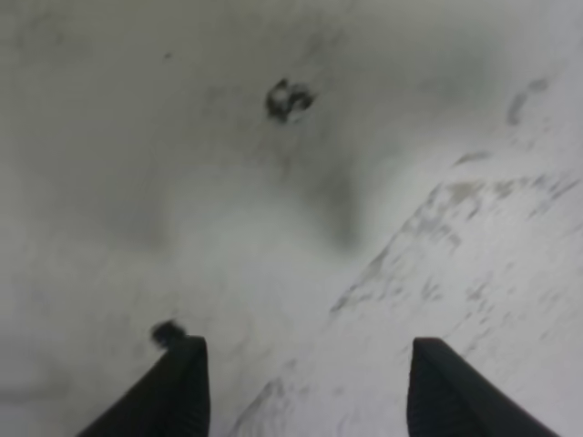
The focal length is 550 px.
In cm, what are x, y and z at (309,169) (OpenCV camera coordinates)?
(0.3, -1.4, 14.3)

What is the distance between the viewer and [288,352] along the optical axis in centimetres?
16.9

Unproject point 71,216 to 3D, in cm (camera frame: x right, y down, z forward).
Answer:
(-6.1, -0.2, 15.2)

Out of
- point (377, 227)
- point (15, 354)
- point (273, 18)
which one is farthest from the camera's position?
point (15, 354)

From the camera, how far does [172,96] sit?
13.6 cm

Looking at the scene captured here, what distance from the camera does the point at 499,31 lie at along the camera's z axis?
12.7 centimetres

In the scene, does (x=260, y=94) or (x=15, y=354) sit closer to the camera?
(x=260, y=94)

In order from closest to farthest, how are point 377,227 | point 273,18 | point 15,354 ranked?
1. point 273,18
2. point 377,227
3. point 15,354

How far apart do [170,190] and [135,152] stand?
0.013 metres

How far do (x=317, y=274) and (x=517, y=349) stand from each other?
6.4 cm

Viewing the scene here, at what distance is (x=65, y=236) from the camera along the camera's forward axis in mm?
154

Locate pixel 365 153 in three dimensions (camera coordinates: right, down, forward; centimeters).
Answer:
(1.8, -1.8, 14.1)

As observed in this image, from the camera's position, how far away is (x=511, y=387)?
171mm

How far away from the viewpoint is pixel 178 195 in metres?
0.148

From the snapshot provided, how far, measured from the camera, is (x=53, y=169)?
0.479 ft

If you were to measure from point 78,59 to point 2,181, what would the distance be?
0.041m

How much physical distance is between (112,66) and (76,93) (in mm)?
12

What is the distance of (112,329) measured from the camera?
168 millimetres

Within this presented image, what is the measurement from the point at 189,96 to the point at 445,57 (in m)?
0.062

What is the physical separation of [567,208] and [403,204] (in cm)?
4.2

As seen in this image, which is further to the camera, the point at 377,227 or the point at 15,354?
the point at 15,354

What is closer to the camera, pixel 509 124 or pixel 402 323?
pixel 509 124

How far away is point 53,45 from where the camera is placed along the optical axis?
0.132m
